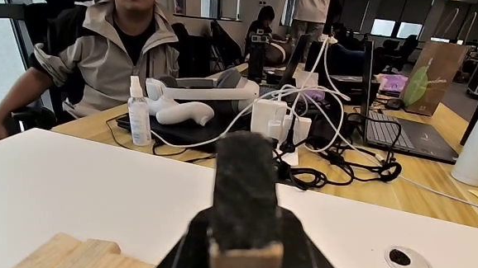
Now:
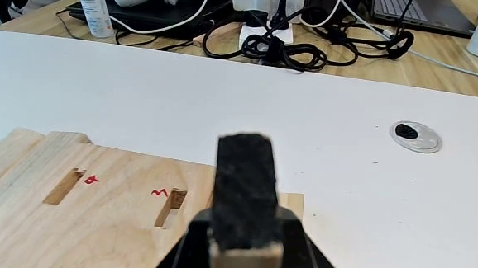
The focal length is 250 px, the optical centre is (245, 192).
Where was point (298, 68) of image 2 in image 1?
[302, 186]
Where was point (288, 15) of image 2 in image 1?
[295, 143]
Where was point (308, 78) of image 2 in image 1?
[311, 197]
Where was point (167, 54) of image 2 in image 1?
[194, 166]
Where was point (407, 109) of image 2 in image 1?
[399, 235]
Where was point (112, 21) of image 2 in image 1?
[152, 134]
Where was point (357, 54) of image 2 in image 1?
[353, 178]
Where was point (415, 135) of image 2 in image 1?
[408, 262]
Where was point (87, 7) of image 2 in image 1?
[134, 124]
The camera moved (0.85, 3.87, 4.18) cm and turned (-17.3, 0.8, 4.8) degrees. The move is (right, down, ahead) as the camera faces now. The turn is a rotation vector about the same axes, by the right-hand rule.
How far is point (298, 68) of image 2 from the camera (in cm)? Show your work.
Same point in image 1: (302, 186)
Lens distortion: small
With the camera's turn undone = (302, 186) rotated by (17.3, -0.8, -4.8) degrees = (297, 103)
Parallax in y = 103 - 68 = 35 px
Pixels from centre = 103 - 192 = -89 px
Depth = (focal length · move down - pixels from centre · move ahead) / parallax = (250 · 3.87 - (-89) · 4.18) / 35 = (967.5 - (-372.02)) / 35 = 1339.52 / 35 = 38.3 cm
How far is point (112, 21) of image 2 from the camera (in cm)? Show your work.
Same point in image 1: (152, 134)
Lens distortion: small
With the camera's turn undone = (152, 134) rotated by (17.3, -0.8, -4.8) degrees = (128, 55)
Parallax in y = 55 - 21 = 34 px
Pixels from centre = 55 - 192 = -137 px
Depth = (focal length · move down - pixels from centre · move ahead) / parallax = (250 · 3.87 - (-137) · 4.18) / 34 = (967.5 - (-572.66)) / 34 = 1540.16 / 34 = 45.3 cm
